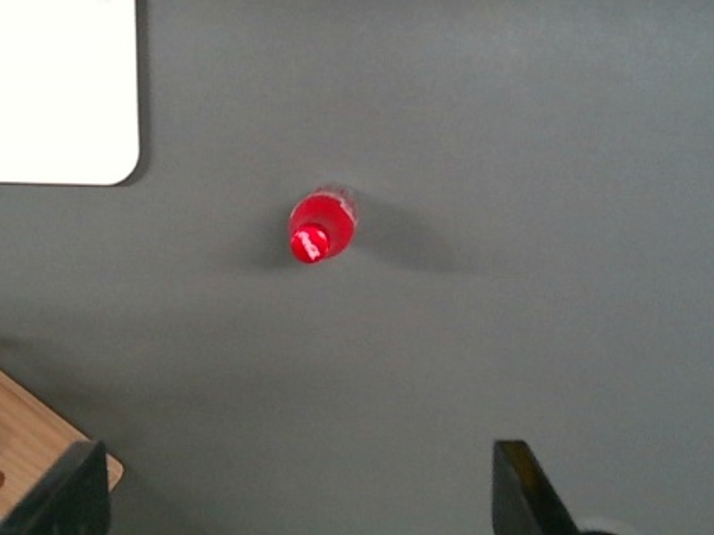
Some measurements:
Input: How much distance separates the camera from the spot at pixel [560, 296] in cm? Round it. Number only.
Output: 65
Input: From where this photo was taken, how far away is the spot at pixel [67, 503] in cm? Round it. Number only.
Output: 12
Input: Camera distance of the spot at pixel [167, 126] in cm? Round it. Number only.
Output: 63
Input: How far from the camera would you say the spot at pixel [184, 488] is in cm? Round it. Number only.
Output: 71
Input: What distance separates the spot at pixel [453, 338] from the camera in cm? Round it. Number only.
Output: 66
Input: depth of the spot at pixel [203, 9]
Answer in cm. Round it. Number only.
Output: 60
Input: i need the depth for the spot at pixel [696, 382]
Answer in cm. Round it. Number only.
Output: 66
